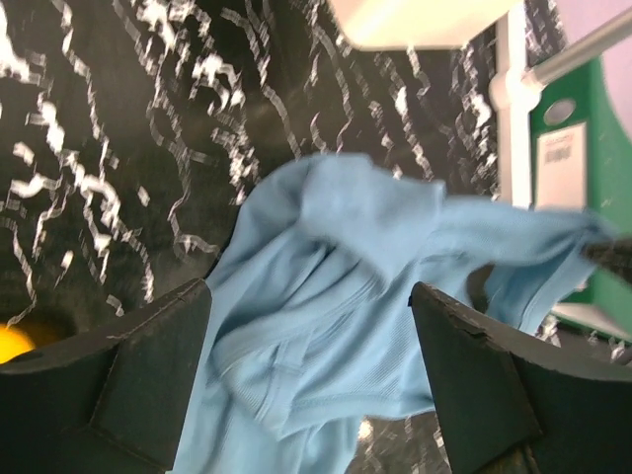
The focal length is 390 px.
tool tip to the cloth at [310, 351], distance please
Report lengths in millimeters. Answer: 118 mm.
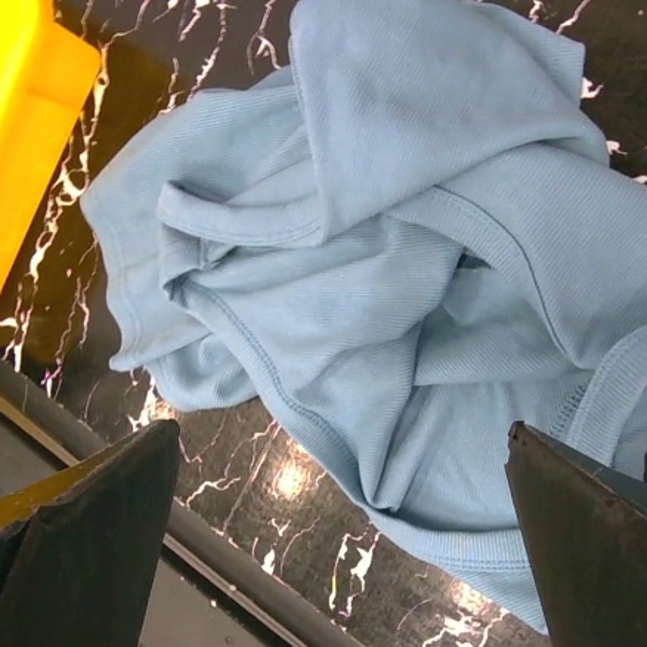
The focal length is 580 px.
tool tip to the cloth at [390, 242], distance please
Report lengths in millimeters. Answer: 118 mm.
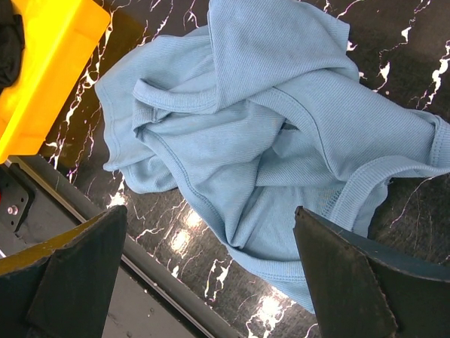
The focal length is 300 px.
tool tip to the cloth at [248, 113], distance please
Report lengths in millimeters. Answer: 130 mm.
